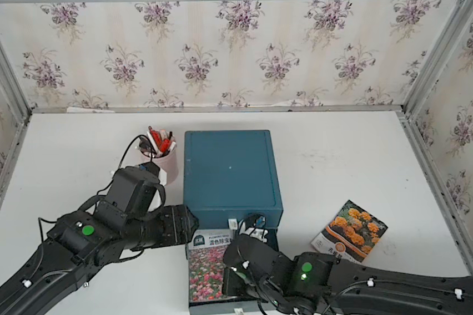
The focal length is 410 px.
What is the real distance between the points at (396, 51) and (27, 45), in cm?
100.5
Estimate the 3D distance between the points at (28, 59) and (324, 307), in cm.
97.6
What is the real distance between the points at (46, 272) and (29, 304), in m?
0.039
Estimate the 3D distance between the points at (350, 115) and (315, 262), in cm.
76.6
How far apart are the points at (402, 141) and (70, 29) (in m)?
0.979
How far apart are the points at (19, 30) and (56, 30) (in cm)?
9.7
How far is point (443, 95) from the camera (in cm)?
113.9
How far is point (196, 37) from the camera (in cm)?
108.8
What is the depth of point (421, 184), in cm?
107.3
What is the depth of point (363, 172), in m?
1.085
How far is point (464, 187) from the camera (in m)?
1.045
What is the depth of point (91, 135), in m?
1.218
